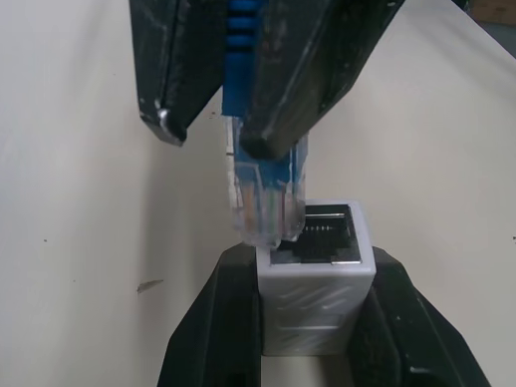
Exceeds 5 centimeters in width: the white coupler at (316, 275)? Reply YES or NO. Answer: NO
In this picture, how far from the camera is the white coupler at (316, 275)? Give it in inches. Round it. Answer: 3 inches
